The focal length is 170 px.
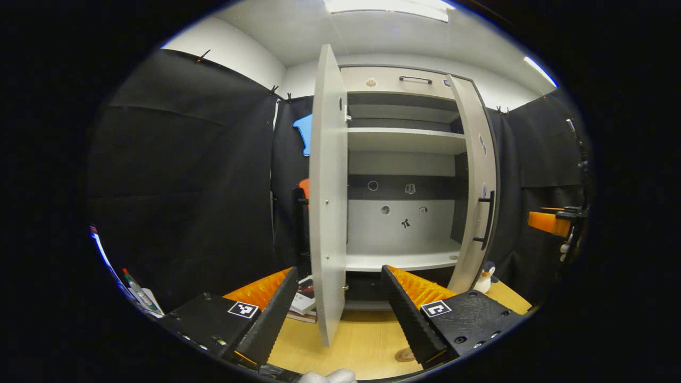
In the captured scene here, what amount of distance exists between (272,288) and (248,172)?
0.921m

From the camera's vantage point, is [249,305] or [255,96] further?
[255,96]

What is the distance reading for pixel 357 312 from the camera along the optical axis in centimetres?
54.7

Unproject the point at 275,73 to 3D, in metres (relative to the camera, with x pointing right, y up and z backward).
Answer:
(-0.759, 1.611, -1.423)

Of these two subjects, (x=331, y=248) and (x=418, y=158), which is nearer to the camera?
(x=331, y=248)

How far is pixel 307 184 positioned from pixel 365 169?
1.644ft

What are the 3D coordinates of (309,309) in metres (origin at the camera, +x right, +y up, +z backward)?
(-0.125, -0.546, -0.541)

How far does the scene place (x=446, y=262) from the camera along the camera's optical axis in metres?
0.428

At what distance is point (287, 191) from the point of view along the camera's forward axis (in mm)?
1095

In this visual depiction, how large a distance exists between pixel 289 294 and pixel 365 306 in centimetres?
50.9

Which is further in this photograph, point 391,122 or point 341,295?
point 391,122

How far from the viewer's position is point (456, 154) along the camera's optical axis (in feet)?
2.012

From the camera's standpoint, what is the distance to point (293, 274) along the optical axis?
13.5cm

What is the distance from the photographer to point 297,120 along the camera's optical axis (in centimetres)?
108.1

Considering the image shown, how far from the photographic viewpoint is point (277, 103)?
3.470 feet

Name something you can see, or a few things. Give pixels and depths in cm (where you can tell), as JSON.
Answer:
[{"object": "cabinet", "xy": [404, 159], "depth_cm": 67.8}, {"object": "pale wooden counter", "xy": [362, 340]}, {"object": "round coaster", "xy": [406, 356]}]

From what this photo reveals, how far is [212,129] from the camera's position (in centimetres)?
58.9

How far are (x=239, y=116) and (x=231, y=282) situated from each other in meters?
1.060
